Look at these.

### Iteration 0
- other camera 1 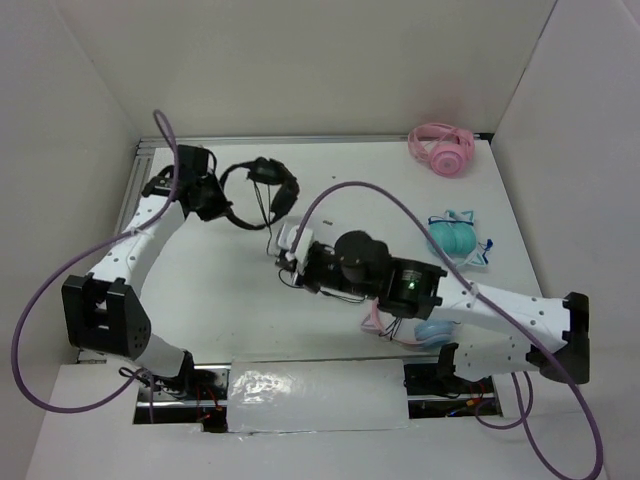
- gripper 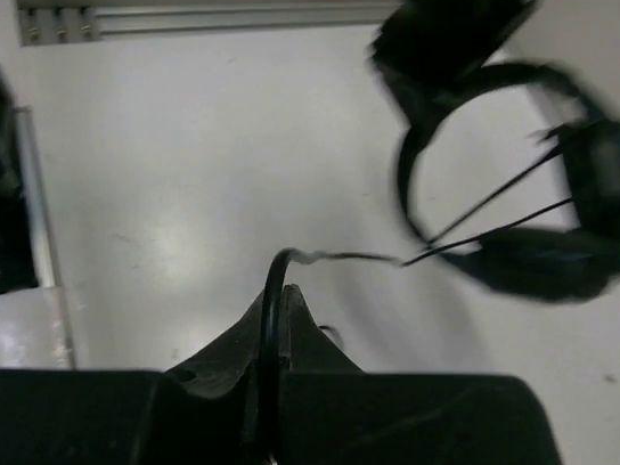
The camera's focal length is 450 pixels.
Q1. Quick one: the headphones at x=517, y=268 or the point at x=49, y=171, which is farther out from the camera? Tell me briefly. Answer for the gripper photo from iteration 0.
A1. The point at x=49, y=171 is further away.

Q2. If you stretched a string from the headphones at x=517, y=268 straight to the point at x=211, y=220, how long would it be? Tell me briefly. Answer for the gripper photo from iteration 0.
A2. 305 millimetres


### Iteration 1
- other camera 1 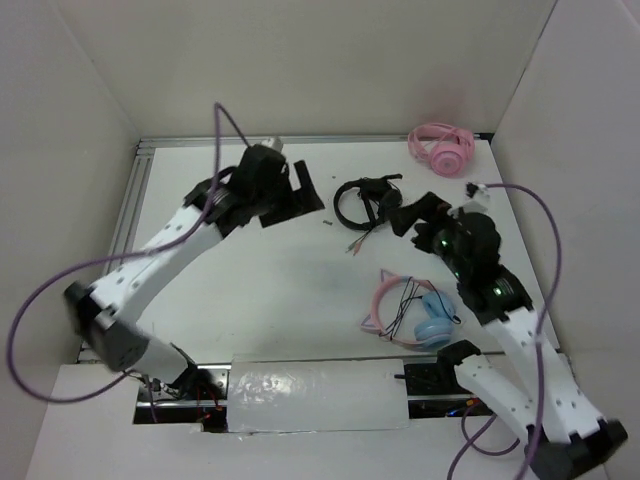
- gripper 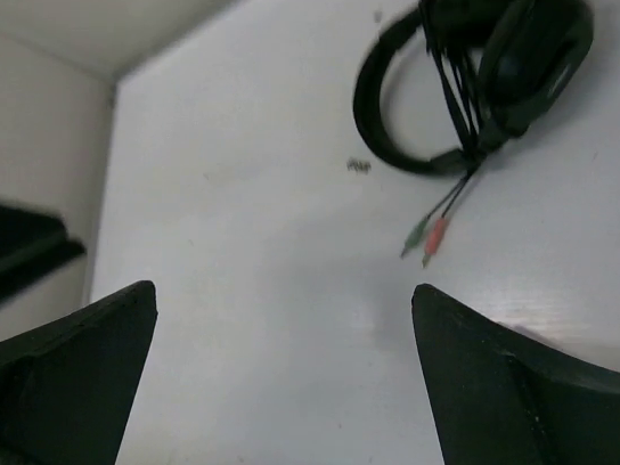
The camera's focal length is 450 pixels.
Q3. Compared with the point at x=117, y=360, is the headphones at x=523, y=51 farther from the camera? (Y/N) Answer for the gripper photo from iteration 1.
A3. Y

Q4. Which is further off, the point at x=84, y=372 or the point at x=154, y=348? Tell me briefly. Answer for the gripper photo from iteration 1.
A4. The more distant is the point at x=154, y=348.

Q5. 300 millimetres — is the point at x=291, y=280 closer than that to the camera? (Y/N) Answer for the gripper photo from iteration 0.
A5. N

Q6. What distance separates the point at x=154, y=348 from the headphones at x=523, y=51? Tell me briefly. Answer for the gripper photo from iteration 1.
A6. Looks like 555 millimetres.

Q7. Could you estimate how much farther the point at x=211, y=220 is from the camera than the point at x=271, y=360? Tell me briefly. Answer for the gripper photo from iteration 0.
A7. By about 394 millimetres.

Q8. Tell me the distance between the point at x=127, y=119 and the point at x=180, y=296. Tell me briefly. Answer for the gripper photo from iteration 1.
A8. 399 millimetres

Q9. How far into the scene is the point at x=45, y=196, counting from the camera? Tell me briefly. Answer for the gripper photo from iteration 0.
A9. 440 millimetres from the camera.

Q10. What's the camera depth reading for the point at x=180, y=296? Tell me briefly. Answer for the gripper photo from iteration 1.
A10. About 601 millimetres from the camera.

